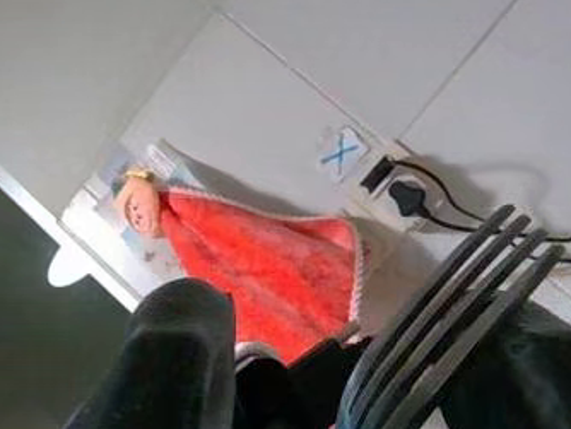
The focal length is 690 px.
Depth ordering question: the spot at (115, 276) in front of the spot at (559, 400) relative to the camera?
Nope.
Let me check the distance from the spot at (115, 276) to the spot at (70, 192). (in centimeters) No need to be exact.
13
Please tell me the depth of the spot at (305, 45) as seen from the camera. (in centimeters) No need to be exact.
85
